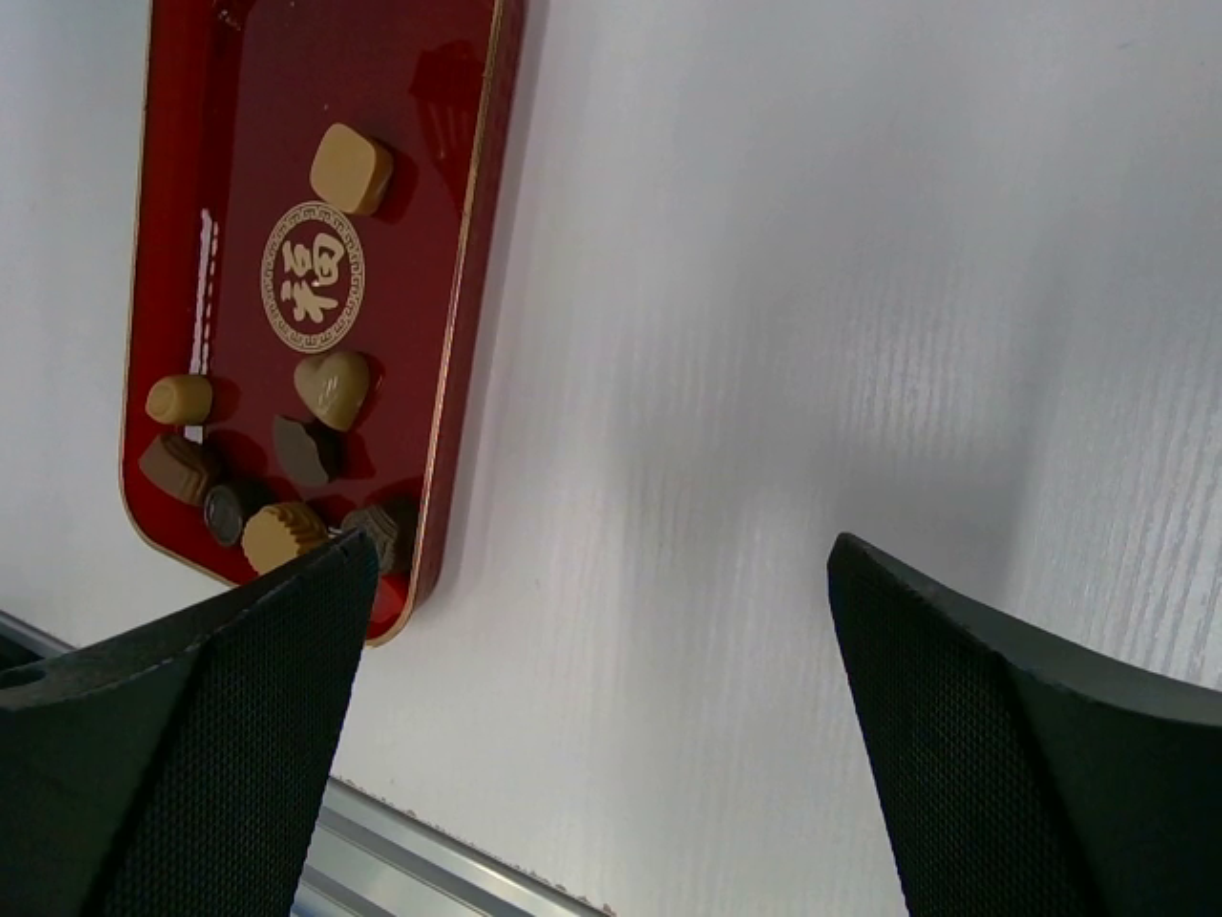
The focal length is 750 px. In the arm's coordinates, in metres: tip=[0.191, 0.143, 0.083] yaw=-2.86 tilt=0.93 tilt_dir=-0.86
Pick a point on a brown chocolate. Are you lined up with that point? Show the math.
Brown chocolate: pixel (176, 463)
Where the gripper would land if lowered vertically: (724, 511)
Offset right in the image ≈ -0.221 m
Offset up in the image ≈ 0.006 m
Image right, in the arm's axes = (cos(yaw), sin(yaw)) = (cos(-2.86), sin(-2.86)) = (-0.961, -0.278)
Image up, in the arm's axes = (-sin(yaw), cos(yaw)) = (0.278, -0.961)
Move = offset right × image right + offset up × image up = -0.221 × (-0.961, -0.278) + 0.006 × (0.278, -0.961) = (0.214, 0.056) m
New position = tip + move = (0.191, 0.143) + (0.214, 0.056) = (0.405, 0.199) m
Distance to move = √(0.214² + 0.056²) = 0.221 m
Lined up (within 0.02 m)? 0.221 ≥ 0.02, so no
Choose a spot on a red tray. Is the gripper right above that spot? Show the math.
Red tray: pixel (252, 77)
Where the gripper would land if lowered vertically: (724, 511)
Offset right in the image ≈ -0.189 m
Offset up in the image ≈ 0.155 m
Image right, in the arm's axes = (cos(yaw), sin(yaw)) = (cos(-2.86), sin(-2.86)) = (-0.961, -0.278)
Image up, in the arm's axes = (-sin(yaw), cos(yaw)) = (0.278, -0.961)
Move = offset right × image right + offset up × image up = -0.189 × (-0.961, -0.278) + 0.155 × (0.278, -0.961) = (0.225, -0.096) m
New position = tip + move = (0.191, 0.143) + (0.225, -0.096) = (0.416, 0.047) m
Distance to move = √(0.225² + (-0.096)²) = 0.245 m
Lined up (within 0.02 m)? 0.245 ≥ 0.02, so no
